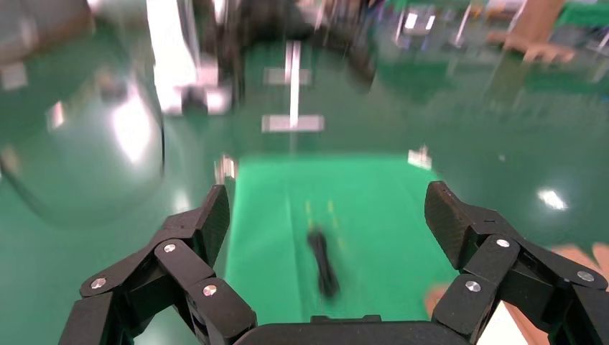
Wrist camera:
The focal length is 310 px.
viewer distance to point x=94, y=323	7.3 centimeters
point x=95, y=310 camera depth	7.6 centimeters
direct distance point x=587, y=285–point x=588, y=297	0.5 centimeters
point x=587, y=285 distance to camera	8.3 centimeters
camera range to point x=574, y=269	9.0 centimeters
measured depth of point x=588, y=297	8.0 centimeters
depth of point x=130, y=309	9.0 centimeters
